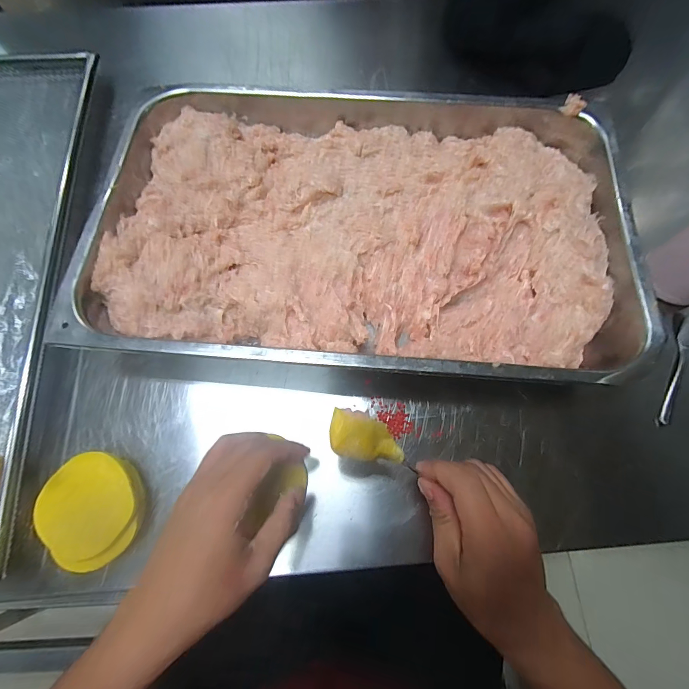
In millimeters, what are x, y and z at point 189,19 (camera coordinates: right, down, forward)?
(-245, -512, 540)

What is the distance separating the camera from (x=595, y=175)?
36.7 centimetres

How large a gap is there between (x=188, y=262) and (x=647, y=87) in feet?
6.300

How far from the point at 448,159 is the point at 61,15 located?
156.6 centimetres

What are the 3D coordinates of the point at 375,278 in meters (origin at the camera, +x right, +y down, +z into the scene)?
(0.031, -0.067, 0.348)

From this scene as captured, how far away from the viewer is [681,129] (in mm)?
1273

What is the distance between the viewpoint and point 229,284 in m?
0.334

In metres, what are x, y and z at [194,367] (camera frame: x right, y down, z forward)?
(-0.152, 0.024, 0.348)

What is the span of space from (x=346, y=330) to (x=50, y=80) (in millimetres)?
546

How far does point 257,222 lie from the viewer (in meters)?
0.365

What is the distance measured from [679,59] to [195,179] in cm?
179.8

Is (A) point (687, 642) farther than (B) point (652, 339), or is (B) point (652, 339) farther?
(A) point (687, 642)

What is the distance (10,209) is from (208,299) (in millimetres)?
299

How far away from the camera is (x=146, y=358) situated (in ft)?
1.156

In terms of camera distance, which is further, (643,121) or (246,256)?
(643,121)

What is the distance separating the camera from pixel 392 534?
315 millimetres

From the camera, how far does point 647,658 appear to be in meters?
1.466

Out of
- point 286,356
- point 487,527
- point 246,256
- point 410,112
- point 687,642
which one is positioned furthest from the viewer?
point 687,642

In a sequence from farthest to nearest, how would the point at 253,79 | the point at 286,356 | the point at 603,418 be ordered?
the point at 603,418
the point at 253,79
the point at 286,356

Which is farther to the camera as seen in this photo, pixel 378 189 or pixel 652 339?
pixel 378 189

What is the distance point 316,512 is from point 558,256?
338mm

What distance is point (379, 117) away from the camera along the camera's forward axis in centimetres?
41.8

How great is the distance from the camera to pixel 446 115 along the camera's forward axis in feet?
1.331
